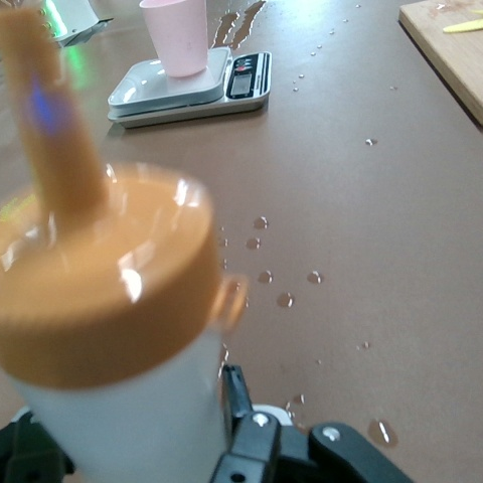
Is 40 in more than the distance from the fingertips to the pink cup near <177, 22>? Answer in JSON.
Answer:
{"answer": true}
